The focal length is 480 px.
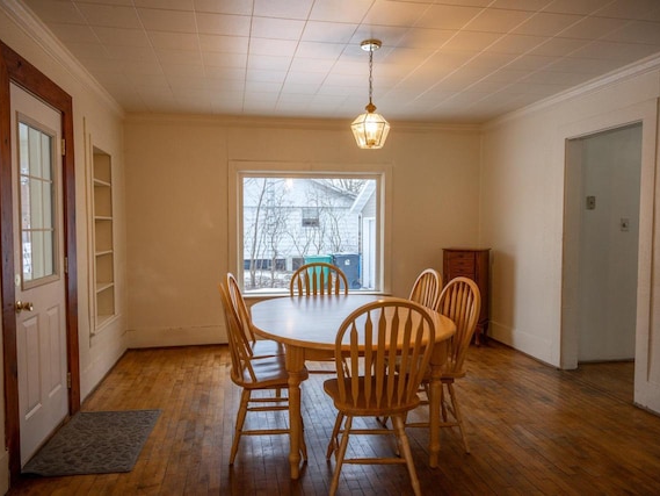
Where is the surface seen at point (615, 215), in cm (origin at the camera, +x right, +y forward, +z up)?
(253, 426, 29)

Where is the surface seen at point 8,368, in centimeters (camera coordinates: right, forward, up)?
(-151, 221, -57)

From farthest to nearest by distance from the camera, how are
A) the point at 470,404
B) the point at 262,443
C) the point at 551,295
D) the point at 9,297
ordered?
1. the point at 551,295
2. the point at 470,404
3. the point at 262,443
4. the point at 9,297

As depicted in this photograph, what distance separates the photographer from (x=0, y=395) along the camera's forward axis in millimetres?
2154

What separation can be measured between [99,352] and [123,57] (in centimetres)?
225

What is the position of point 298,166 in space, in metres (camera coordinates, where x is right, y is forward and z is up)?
(-0.33, 5.03, 0.86)

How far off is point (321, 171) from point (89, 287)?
101 inches

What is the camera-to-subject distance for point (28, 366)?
250 cm

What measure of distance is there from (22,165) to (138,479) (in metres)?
1.72

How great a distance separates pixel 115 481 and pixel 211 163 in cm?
323

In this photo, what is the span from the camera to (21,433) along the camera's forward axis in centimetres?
239

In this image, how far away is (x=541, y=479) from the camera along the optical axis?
7.77 feet

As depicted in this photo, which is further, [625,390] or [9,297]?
[625,390]

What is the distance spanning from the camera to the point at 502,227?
4988mm

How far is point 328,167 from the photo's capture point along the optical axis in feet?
16.6

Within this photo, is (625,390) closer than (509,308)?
Yes

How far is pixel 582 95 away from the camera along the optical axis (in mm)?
3837

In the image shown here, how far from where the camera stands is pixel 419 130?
525 centimetres

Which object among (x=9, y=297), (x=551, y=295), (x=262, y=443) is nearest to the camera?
(x=9, y=297)

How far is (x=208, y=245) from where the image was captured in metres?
4.88

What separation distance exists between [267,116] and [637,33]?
3.18 metres

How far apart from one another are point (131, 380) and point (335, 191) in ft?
9.15

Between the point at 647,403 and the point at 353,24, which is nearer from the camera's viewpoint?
the point at 353,24
